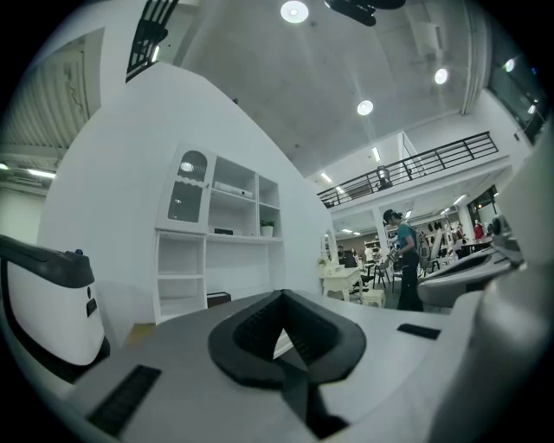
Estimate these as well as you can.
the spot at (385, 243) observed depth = 3.29 m
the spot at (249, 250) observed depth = 1.22 m
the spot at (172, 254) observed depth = 0.75 m
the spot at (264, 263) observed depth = 1.30 m
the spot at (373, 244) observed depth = 4.38 m
